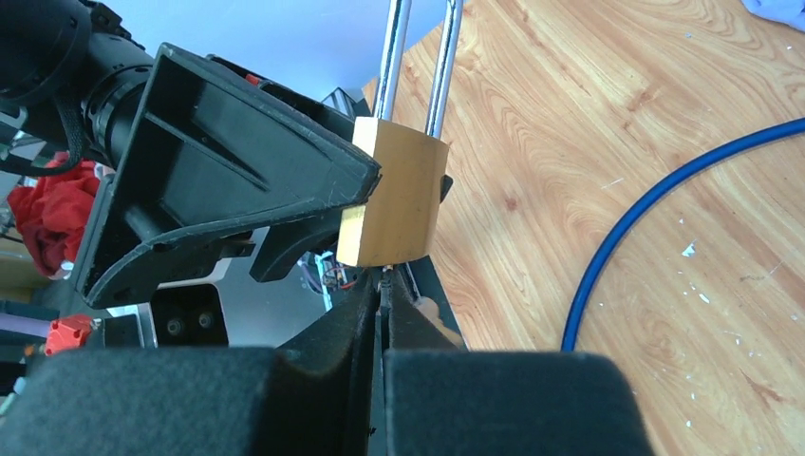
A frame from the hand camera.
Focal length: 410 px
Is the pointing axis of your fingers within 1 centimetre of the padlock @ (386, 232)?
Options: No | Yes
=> No
